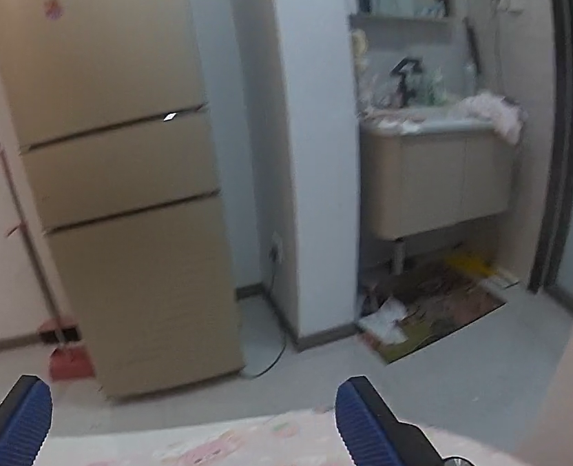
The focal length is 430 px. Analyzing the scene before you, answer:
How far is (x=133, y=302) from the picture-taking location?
1176 mm

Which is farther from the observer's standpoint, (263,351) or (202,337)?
(263,351)

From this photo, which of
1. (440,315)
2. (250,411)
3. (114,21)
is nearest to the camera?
(114,21)

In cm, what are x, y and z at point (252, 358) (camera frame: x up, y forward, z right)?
(-47.0, 154.0, -11.9)

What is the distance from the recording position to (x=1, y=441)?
0.067 metres

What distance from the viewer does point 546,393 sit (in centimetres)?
128.0

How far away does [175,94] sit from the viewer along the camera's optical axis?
101.0 centimetres

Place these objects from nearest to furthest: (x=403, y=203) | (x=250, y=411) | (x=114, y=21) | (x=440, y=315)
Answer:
1. (x=114, y=21)
2. (x=250, y=411)
3. (x=403, y=203)
4. (x=440, y=315)

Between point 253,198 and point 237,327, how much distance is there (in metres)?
0.606

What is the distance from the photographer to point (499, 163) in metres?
1.607

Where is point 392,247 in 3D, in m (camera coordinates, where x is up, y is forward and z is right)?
(-0.064, 2.101, 0.542)

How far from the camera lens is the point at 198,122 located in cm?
105.9

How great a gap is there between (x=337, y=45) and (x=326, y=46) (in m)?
0.038

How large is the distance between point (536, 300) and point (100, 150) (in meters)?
1.959

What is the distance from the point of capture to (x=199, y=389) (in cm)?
139.4

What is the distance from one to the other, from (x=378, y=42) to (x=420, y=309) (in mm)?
1146

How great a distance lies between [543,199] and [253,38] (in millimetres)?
1432

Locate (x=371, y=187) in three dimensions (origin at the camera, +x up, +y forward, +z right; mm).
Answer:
(162, 1497, 308)

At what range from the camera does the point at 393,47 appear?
5.572 feet

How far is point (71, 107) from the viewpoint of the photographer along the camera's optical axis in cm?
92.2

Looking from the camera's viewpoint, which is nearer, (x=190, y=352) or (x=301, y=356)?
(x=190, y=352)

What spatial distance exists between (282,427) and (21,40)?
1012 millimetres
